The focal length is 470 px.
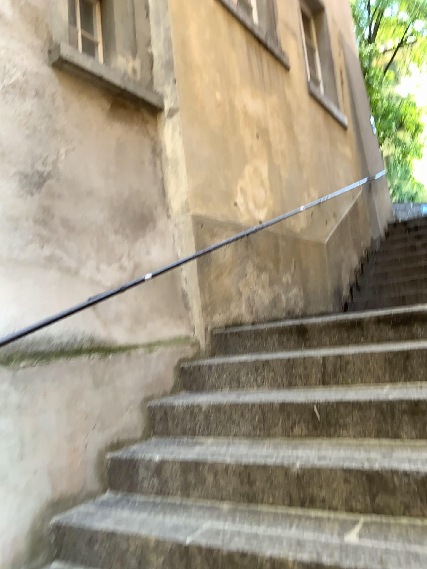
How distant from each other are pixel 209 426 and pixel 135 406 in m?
0.40

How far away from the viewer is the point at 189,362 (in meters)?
2.63

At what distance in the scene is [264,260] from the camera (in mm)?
3656

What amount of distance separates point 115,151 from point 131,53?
81 cm

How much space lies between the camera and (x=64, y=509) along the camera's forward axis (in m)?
1.90

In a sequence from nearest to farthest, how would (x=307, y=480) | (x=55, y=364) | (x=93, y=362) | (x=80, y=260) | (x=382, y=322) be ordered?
(x=307, y=480), (x=55, y=364), (x=93, y=362), (x=80, y=260), (x=382, y=322)

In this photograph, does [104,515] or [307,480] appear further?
[104,515]

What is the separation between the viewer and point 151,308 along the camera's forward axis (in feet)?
8.66

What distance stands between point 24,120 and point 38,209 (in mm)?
453

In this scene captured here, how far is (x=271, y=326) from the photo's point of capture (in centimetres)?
277

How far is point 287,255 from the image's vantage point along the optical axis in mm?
4023

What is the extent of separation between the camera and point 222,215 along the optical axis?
331 cm

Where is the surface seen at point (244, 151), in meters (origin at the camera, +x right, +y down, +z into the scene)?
(0.24, -1.05, 3.77)

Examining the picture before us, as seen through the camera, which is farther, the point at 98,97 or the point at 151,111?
the point at 151,111

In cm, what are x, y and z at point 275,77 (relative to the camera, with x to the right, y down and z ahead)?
(60, -200, 462)

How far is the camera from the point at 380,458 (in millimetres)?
1603

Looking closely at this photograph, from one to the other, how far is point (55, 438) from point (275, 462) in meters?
0.90

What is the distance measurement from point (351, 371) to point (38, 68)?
2161mm

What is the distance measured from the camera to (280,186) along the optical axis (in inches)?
168

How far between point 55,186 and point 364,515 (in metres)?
1.95

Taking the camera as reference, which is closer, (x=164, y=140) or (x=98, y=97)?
(x=98, y=97)

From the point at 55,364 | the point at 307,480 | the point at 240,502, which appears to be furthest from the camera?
the point at 55,364

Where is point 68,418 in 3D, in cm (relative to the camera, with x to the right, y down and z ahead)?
(-62, 57, 201)
